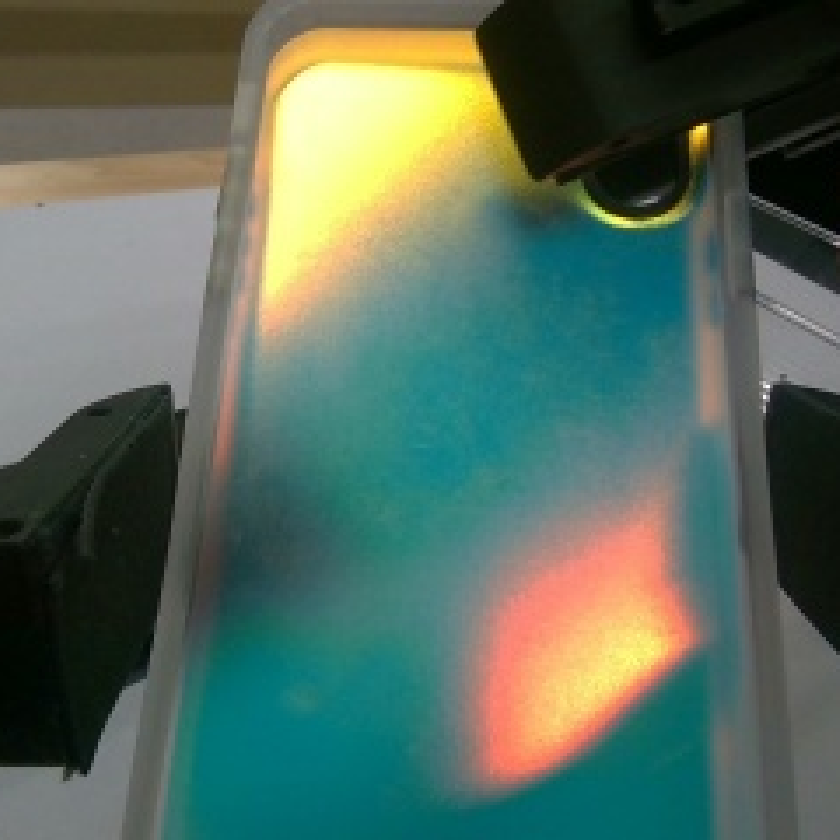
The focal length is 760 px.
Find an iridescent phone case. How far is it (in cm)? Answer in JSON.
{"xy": [463, 659], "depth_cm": 8.0}
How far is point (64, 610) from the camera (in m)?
0.067
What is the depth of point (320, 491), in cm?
8.5
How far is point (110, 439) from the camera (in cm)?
8.0
